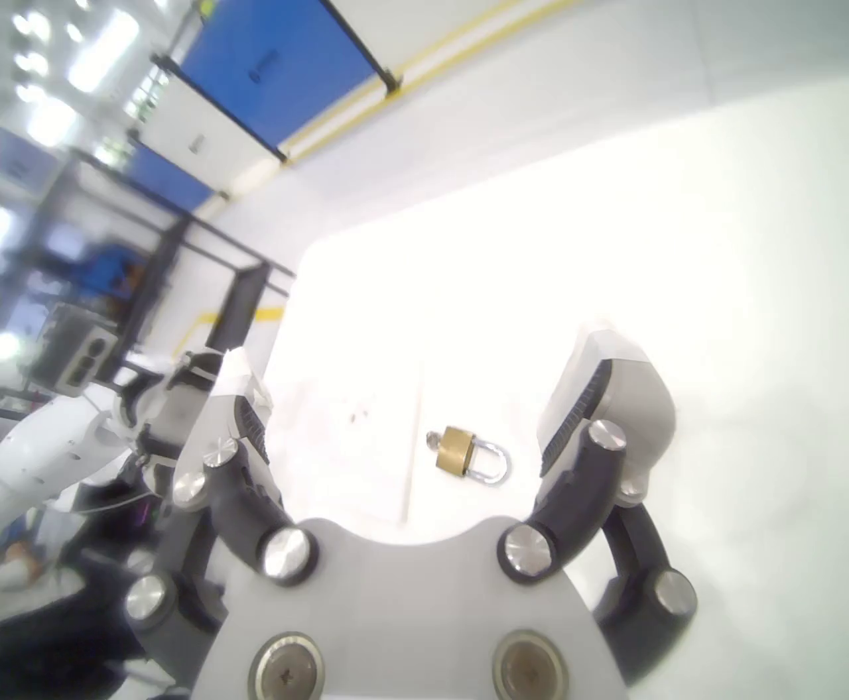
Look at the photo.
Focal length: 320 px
For a 1 inch opening, is the brass padlock at (455, 445) narrow enough? (Y/N)
Answer:
N.
what is distance of the brass padlock at (455, 445) to the camera
(Unit: inches) Roughly is fine. Number only.
Answer:
13
